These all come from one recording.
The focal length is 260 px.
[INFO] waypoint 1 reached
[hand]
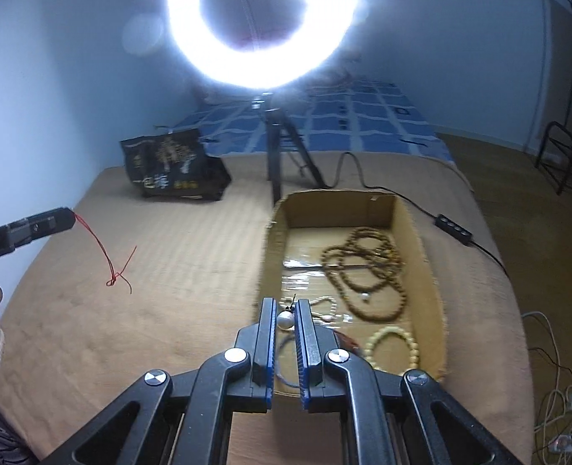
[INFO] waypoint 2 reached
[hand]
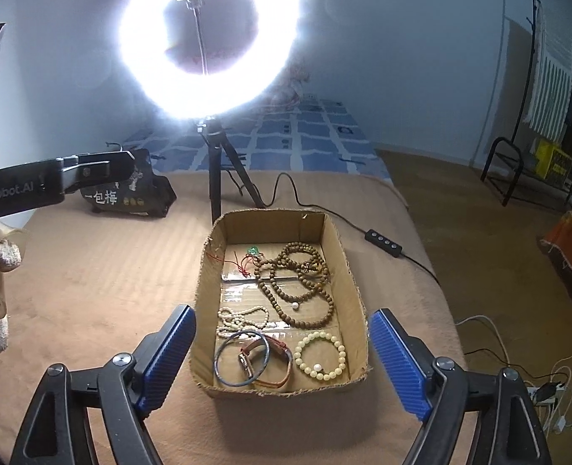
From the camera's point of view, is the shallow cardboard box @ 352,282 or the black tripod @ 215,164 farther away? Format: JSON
{"estimate": "black tripod"}
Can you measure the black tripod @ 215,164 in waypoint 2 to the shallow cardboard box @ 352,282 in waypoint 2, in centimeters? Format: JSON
{"estimate_cm": 28.1}
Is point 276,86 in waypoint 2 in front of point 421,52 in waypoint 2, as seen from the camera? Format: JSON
{"estimate": true}
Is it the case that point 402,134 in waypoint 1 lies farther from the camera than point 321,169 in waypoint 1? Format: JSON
{"estimate": true}
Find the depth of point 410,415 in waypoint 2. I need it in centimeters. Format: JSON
{"estimate_cm": 21.8}
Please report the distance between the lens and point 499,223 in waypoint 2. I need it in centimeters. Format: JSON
{"estimate_cm": 108.5}
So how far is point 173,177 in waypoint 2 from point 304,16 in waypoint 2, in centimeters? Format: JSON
{"estimate_cm": 133.2}
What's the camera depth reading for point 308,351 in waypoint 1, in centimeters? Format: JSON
{"estimate_cm": 8.2}
